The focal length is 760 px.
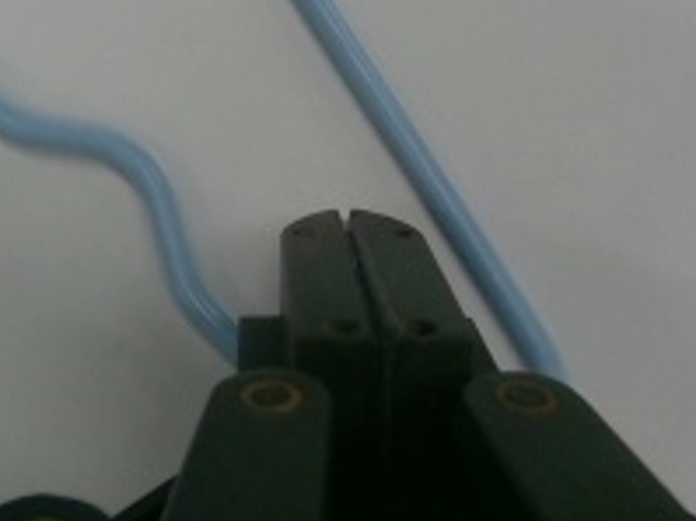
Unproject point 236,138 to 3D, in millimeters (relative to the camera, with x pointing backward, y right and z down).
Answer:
(-115, -17, -19)

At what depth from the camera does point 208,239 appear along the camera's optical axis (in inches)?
4.46

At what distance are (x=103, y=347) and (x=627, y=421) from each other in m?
0.078

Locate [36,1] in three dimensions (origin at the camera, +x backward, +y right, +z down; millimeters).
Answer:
(-115, -50, -41)

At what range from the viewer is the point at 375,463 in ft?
0.251

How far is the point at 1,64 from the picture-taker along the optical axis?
11.4 cm

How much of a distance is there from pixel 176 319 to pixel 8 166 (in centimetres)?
3.5

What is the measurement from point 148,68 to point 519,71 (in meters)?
0.057

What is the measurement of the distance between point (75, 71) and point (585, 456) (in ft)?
0.303

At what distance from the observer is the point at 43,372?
109 mm

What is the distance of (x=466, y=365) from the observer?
0.075 meters

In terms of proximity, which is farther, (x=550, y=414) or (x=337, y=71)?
(x=337, y=71)

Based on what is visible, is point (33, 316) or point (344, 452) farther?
point (33, 316)

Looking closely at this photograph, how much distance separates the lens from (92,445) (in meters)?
0.109

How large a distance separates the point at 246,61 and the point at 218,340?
4.3cm

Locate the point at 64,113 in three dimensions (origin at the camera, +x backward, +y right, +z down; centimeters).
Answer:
(-11.4, -4.4, -2.3)

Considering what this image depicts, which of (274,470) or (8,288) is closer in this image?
(274,470)

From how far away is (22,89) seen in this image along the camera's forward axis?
4.48 inches

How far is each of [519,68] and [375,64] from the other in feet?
0.073

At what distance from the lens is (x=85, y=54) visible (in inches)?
4.53

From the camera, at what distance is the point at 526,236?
11.7 cm
